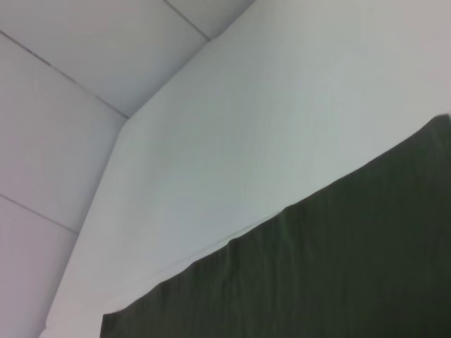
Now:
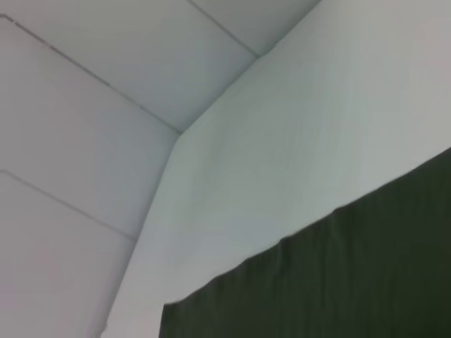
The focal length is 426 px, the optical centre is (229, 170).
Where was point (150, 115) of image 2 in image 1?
[94, 99]
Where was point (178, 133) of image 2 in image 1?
[125, 118]
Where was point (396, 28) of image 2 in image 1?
[349, 16]
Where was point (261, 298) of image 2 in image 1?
[208, 302]
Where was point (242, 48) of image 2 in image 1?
[191, 31]
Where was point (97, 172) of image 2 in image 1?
[34, 160]
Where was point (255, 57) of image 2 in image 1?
[206, 40]
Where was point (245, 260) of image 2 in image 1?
[192, 263]
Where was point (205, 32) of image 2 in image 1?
[152, 12]
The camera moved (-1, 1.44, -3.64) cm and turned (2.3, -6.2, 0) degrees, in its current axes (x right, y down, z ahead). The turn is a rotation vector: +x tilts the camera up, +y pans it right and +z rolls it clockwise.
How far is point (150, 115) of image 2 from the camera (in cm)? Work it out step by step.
In image 1: (94, 99)
Lens distortion: small
With the camera's turn undone = (94, 99) rotated by (-2.3, 6.2, 0) degrees = (144, 118)
Disparity in x = 144 - 150 = -6 px, too small to triangulate
Depth by eye ≈ 128.1 cm
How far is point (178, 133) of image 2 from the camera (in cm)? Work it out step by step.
In image 1: (125, 118)
Lens distortion: small
With the camera's turn undone = (125, 118) rotated by (-2.3, 6.2, 0) degrees = (173, 136)
Disparity in x = 173 - 178 = -5 px, too small to triangulate
Depth by eye ≈ 131.0 cm
